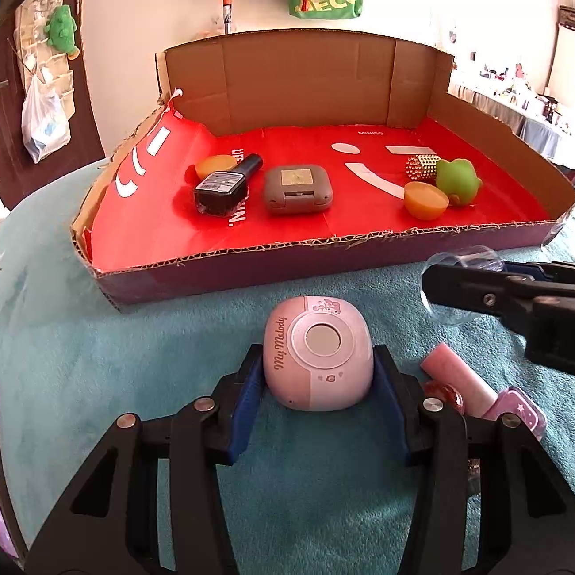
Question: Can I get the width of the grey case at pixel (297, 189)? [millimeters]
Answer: That'd be about 49 millimeters.

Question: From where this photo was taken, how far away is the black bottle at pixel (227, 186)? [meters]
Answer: Looks like 0.181 meters.

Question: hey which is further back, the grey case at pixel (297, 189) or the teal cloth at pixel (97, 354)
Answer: That's the grey case.

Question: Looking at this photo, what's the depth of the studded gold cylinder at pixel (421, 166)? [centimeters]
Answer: It's roughly 22.3 centimeters from the lens.

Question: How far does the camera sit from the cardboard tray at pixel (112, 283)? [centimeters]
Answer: It's roughly 11.2 centimeters from the lens.

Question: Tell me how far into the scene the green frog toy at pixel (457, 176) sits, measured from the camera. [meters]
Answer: Looks like 0.201 meters.

